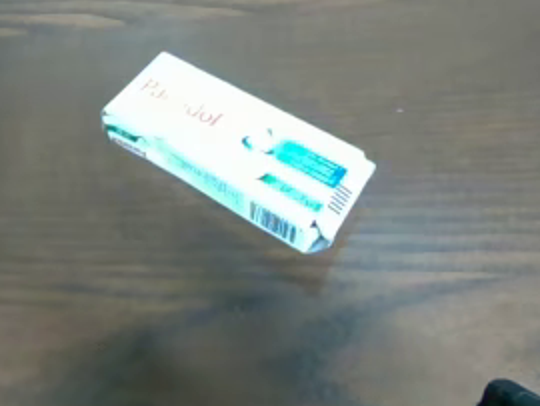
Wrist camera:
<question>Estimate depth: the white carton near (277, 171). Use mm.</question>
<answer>301 mm</answer>
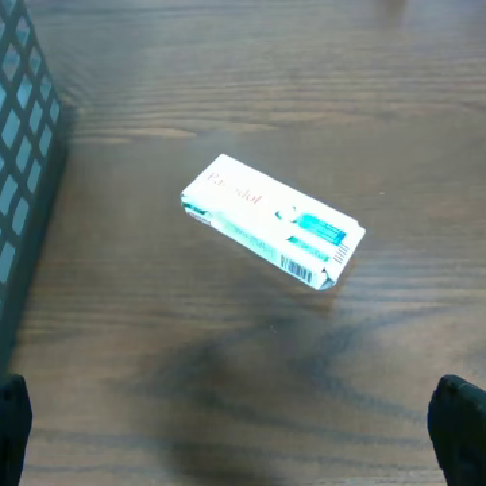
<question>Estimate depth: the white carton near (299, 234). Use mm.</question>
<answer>301 mm</answer>
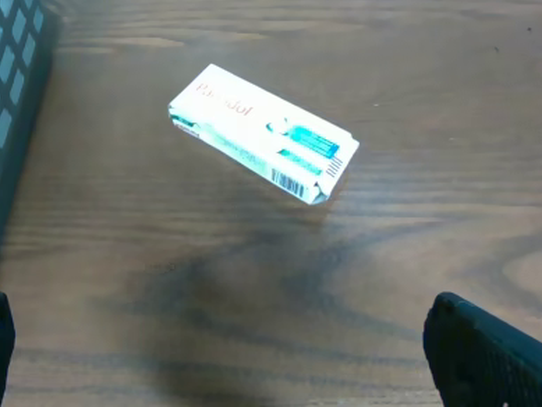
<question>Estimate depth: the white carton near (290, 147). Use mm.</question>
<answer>301 mm</answer>
